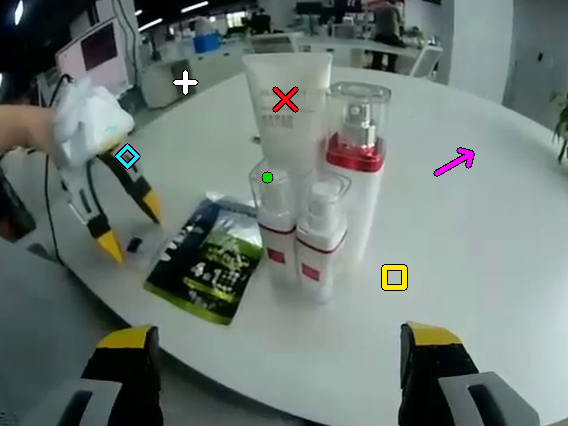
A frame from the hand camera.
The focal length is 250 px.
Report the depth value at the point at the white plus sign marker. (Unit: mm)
about 3043 millimeters
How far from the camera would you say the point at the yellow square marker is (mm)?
about 219 millimeters
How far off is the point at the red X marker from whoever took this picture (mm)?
about 149 millimeters
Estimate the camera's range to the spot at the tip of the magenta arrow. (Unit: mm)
about 384 millimeters
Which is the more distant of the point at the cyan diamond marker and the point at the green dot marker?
the point at the cyan diamond marker
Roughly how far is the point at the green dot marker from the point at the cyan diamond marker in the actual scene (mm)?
about 203 millimeters
